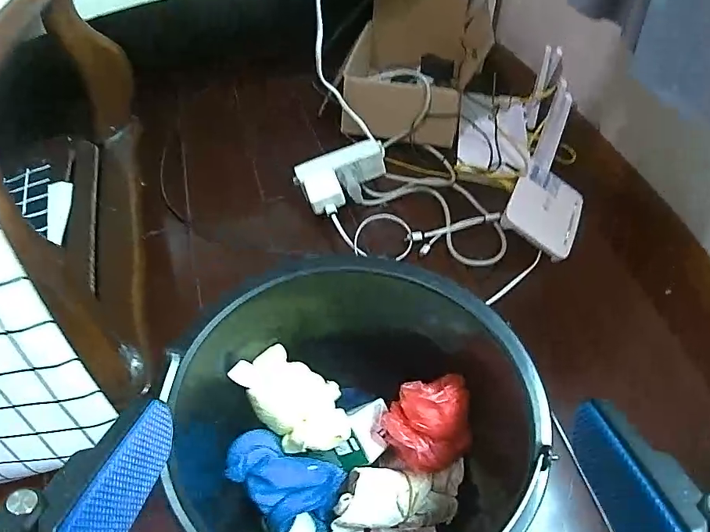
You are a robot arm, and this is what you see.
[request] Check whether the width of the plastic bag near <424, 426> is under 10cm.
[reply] Yes
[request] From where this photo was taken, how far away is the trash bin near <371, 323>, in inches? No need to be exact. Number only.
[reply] 15
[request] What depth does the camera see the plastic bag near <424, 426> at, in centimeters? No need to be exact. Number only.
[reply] 33
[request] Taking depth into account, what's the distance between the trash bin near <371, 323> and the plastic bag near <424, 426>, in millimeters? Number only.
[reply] 93
